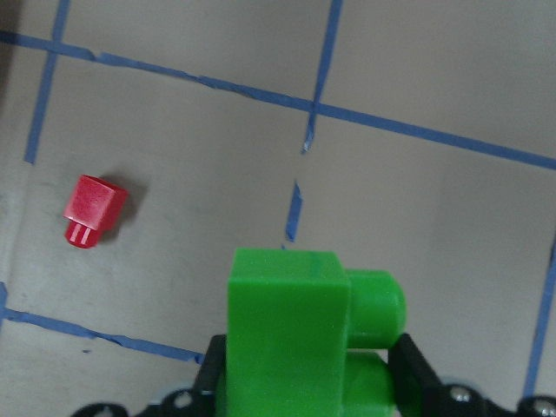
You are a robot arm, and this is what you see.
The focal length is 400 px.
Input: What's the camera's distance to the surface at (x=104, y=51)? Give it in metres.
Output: Roughly 0.356 metres from the viewpoint.
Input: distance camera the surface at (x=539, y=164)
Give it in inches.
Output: 14.2 inches.
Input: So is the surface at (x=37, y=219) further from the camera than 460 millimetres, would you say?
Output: nope
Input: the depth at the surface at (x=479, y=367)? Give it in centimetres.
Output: I'd say 36.1 centimetres.
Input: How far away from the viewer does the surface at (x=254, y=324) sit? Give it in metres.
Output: About 0.122 metres from the camera.
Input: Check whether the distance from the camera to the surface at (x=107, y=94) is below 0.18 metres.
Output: nope
